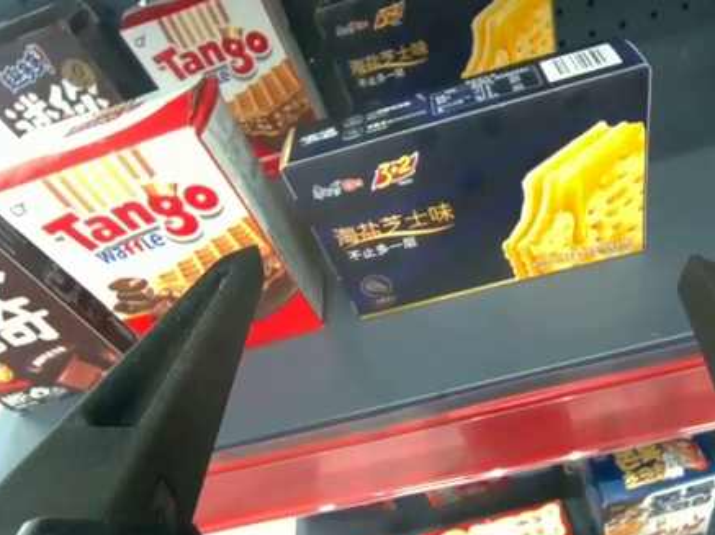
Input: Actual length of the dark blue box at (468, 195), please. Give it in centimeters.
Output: I make the dark blue box at (468, 195) about 16.0 cm.
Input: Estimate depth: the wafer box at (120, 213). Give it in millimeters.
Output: The depth is 225 mm.
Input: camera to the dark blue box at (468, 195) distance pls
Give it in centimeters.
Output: The depth is 25.1 cm.
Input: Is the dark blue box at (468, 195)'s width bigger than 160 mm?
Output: No.
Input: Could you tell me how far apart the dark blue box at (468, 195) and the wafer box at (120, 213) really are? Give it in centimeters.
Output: Around 15.4 cm.
